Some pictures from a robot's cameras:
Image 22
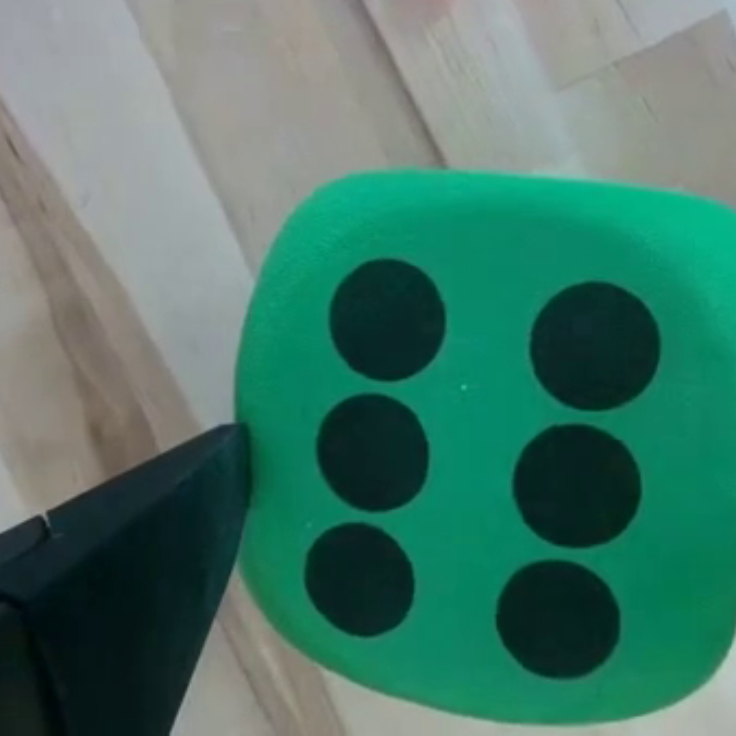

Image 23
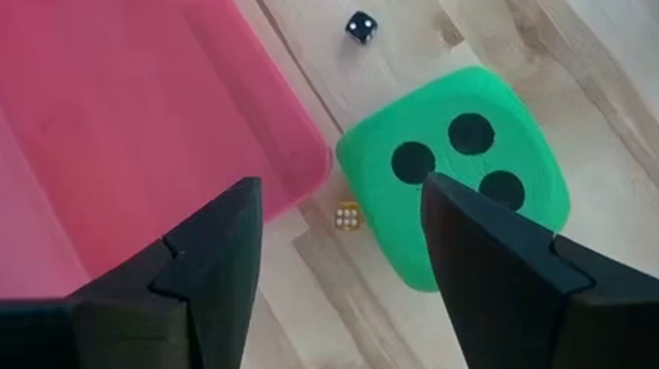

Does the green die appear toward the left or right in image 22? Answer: right
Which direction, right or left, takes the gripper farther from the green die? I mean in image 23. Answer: left
